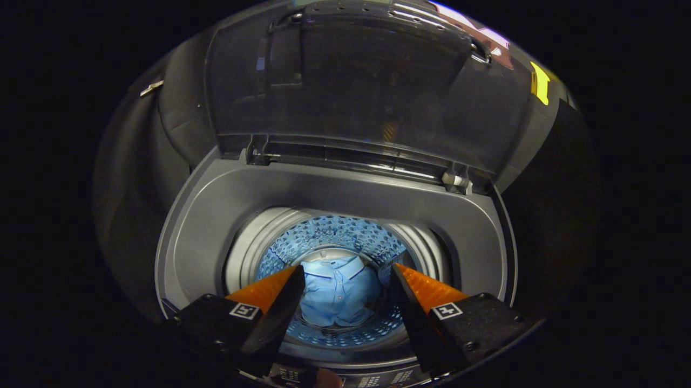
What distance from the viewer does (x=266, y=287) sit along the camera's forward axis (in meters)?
0.098

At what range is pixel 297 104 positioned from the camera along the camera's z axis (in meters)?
0.173

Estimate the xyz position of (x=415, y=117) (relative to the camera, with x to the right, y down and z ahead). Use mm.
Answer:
(74, -104, 169)

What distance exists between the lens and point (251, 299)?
0.253 ft

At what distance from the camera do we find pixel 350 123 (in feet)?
0.613

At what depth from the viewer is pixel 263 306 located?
0.073 metres

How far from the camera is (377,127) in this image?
0.187 meters

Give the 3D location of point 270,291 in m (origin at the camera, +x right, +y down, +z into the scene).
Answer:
(-0.056, 0.076, 0.094)

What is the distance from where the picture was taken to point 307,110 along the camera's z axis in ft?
0.584

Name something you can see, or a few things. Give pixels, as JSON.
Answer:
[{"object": "light blue shirt", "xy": [337, 293]}, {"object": "washing machine", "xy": [335, 194]}, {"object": "lid", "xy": [367, 91]}, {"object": "perforated drum", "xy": [335, 236]}]

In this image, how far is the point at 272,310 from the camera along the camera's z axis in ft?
0.238
